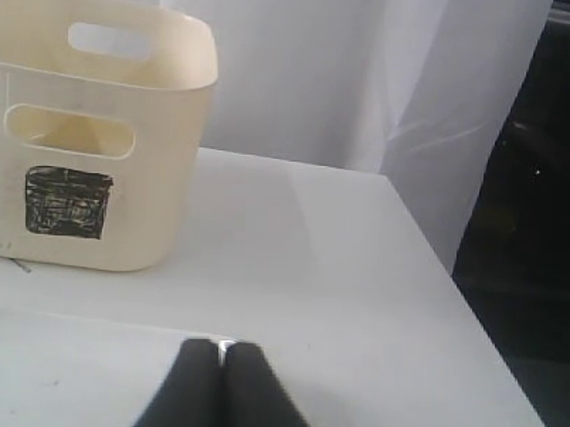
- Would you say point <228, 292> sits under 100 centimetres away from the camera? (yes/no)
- yes
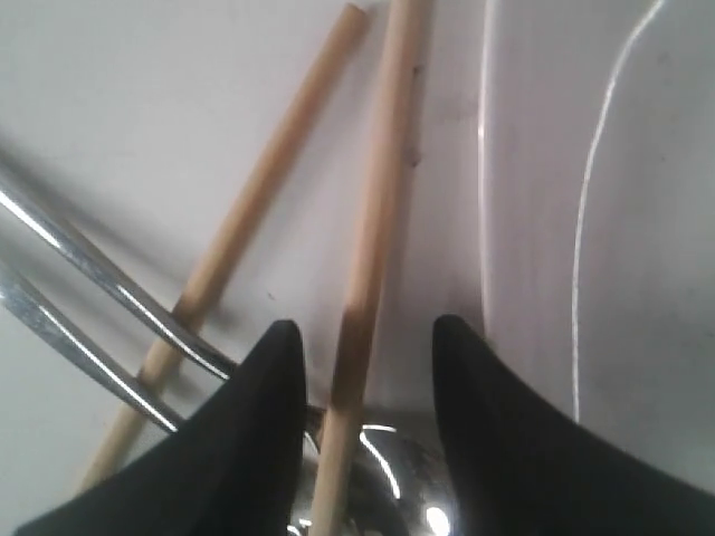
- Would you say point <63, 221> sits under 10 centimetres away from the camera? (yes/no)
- no
